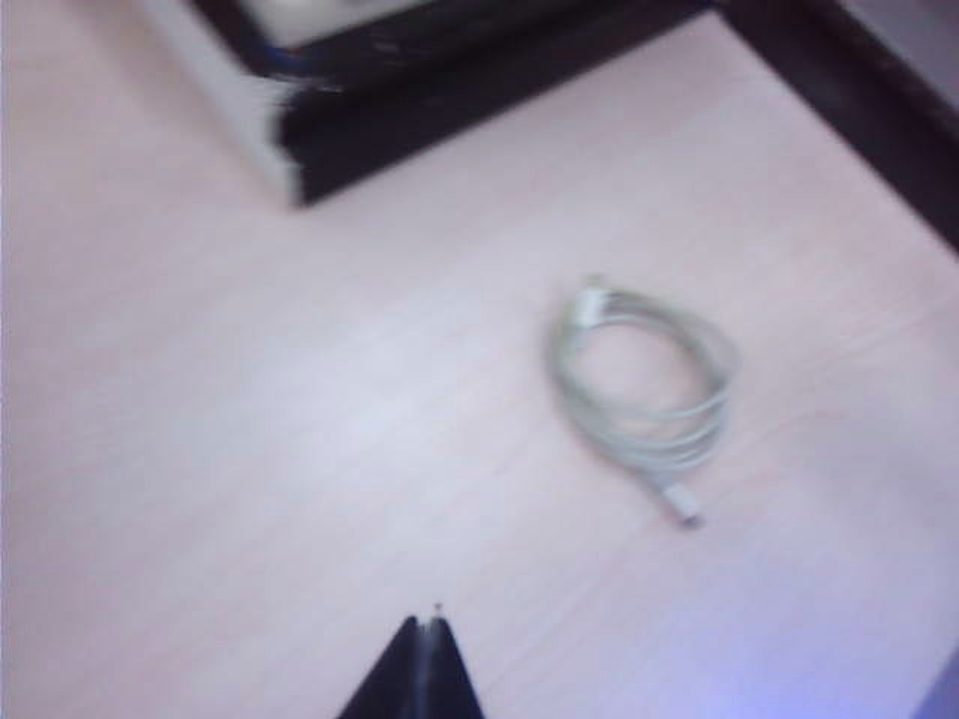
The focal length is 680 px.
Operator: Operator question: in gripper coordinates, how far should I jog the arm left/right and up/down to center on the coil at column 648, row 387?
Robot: Right by 3 in, then down by 3 in.
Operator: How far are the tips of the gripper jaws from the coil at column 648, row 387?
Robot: 9 in.
